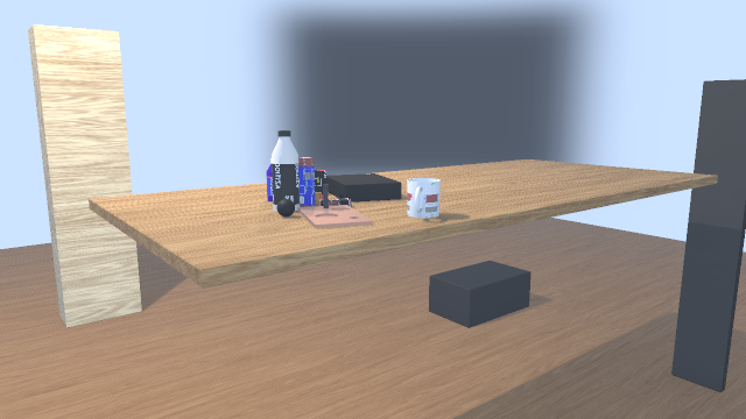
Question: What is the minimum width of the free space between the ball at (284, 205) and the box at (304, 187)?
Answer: Around 0.087 m.

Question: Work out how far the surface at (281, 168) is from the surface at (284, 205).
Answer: Around 0.107 m.

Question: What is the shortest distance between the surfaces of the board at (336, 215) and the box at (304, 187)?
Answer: Around 0.014 m.

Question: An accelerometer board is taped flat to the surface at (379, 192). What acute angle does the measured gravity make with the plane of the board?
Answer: Around 0 deg.

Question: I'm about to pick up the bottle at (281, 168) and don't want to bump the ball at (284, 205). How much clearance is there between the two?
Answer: Around 0.039 m.

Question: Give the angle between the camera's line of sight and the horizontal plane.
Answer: Around 11 deg.

